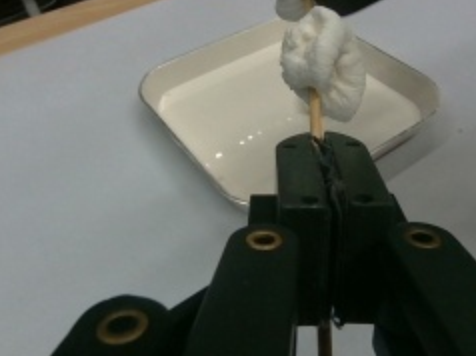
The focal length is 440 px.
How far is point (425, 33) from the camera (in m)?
0.344
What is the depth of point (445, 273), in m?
0.063
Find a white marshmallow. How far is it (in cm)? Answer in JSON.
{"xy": [321, 53], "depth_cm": 9.2}
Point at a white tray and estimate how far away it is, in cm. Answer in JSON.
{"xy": [219, 97], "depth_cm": 29.7}
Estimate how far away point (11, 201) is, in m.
0.243
